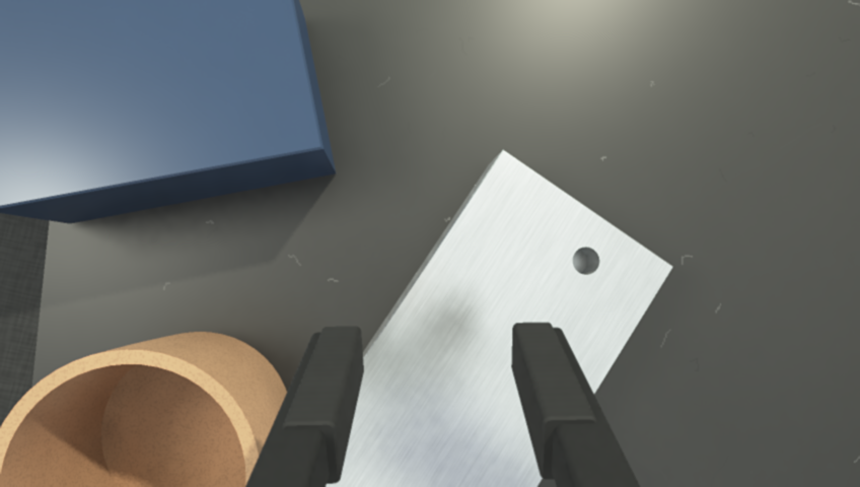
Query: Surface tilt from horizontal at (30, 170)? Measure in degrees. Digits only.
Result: 0
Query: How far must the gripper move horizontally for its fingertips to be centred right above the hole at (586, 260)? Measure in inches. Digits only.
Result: 3
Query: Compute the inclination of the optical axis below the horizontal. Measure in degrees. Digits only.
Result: 84
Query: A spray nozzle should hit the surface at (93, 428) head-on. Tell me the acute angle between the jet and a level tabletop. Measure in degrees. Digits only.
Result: 2
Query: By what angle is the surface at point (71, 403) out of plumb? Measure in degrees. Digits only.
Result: 1
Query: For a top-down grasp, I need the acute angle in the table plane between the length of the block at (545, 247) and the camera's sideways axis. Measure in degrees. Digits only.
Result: 56
